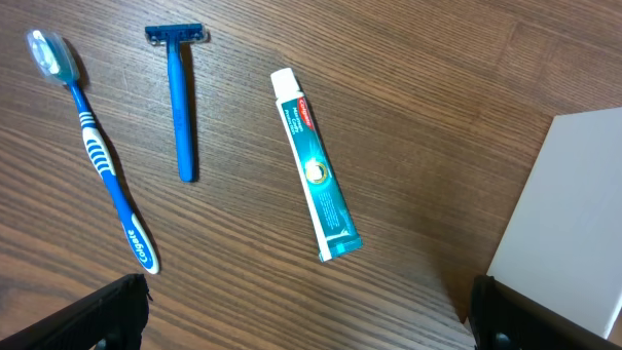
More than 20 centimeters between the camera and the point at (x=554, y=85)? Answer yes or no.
yes
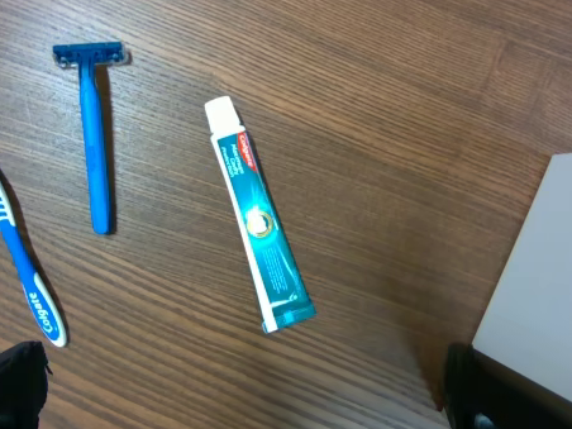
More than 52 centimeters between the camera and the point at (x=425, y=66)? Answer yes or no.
no
